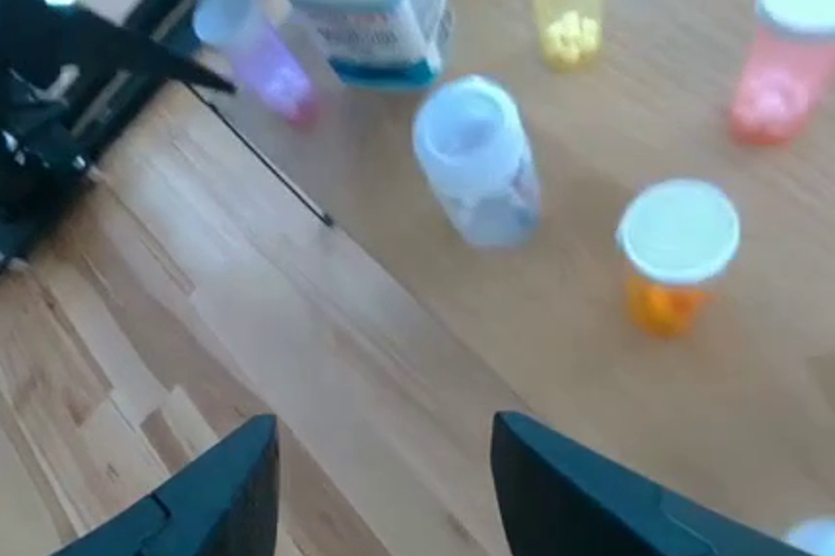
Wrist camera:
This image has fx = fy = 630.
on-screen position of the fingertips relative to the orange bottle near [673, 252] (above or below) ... below
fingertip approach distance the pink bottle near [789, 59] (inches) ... 4
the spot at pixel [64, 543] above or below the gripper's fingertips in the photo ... below
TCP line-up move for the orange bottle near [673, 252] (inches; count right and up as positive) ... +3, +1
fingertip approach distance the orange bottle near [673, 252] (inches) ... 2
